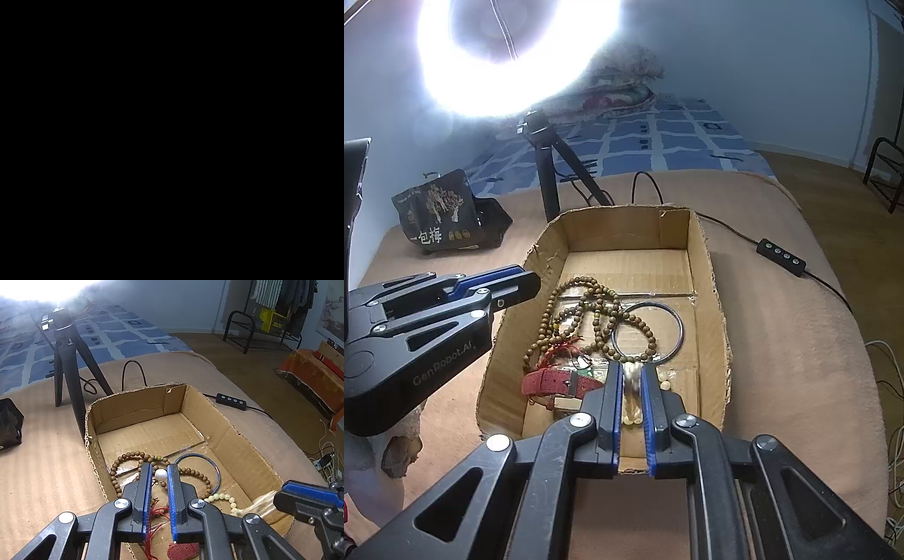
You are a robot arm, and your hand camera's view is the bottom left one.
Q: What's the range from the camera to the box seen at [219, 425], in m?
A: 0.257
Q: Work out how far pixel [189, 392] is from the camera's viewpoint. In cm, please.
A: 29.4
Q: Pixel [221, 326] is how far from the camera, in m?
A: 1.927
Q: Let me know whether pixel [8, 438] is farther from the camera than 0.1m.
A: Yep
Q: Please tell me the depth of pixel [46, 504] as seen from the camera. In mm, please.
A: 171
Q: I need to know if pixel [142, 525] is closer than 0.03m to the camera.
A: Nope
